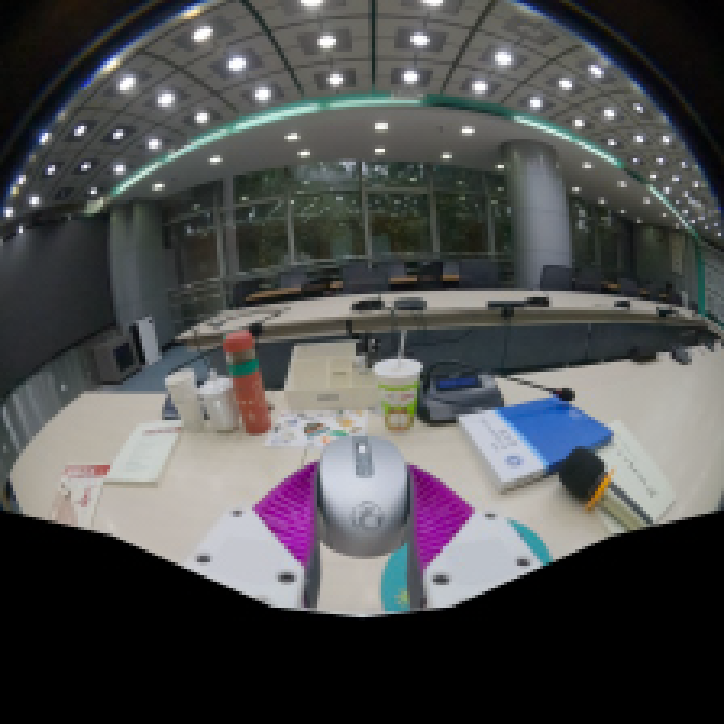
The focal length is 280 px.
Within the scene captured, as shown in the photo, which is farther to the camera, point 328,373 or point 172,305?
point 172,305

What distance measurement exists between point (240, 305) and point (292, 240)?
5.652 ft

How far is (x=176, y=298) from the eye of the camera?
15.479 ft

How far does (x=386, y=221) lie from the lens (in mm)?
4799

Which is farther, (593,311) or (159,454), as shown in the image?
(593,311)

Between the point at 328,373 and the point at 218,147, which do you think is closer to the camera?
the point at 328,373

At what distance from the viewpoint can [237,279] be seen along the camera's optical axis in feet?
15.75

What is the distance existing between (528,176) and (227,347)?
4.28 m

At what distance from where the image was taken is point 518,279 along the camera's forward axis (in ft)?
11.71

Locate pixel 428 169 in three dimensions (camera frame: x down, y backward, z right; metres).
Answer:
(-3.683, -4.421, 1.264)

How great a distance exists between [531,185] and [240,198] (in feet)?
16.04

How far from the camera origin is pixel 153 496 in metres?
0.38

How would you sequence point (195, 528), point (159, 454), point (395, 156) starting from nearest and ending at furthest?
point (195, 528)
point (159, 454)
point (395, 156)

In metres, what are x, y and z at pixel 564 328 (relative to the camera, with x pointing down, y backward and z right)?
(-0.290, -2.009, 1.771)

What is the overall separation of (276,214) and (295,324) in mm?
3899

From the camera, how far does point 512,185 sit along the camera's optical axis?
3125 mm

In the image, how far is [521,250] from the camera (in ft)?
11.04

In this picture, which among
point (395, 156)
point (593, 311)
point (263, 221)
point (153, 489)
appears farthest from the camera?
point (263, 221)

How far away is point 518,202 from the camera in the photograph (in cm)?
311.4

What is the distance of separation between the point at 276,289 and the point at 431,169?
3.72 m

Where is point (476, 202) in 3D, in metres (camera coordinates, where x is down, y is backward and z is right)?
(-3.175, -4.661, 2.279)

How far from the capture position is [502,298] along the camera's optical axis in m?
1.91

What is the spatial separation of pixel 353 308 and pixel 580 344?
7.008 feet
